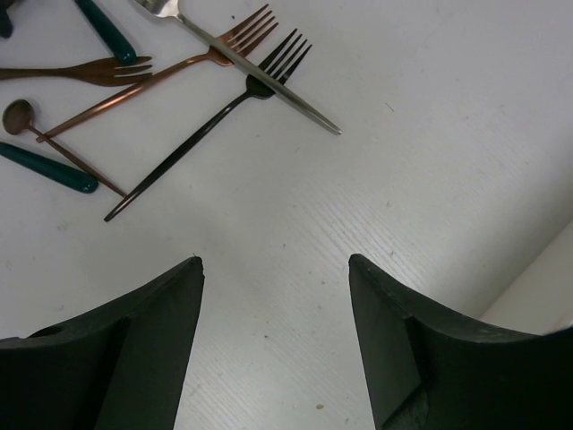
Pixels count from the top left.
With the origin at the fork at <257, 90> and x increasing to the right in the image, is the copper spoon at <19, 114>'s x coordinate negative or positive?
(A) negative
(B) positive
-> (A) negative
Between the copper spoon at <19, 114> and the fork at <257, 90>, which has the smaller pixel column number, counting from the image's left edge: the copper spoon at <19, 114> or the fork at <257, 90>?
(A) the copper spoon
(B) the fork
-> (A) the copper spoon
